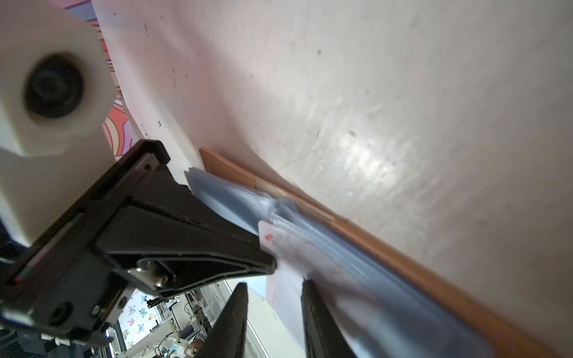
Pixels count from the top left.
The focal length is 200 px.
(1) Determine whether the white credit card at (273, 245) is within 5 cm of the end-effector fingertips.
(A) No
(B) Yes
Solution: (B) Yes
